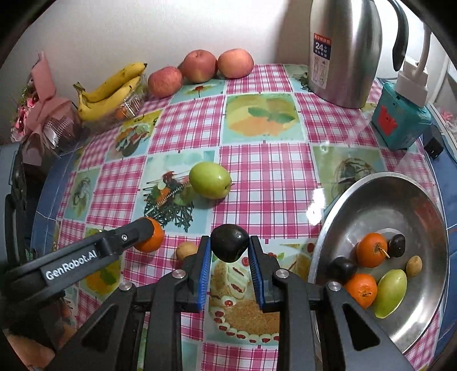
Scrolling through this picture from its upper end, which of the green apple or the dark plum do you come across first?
the green apple
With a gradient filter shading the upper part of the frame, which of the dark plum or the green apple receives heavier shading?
the green apple
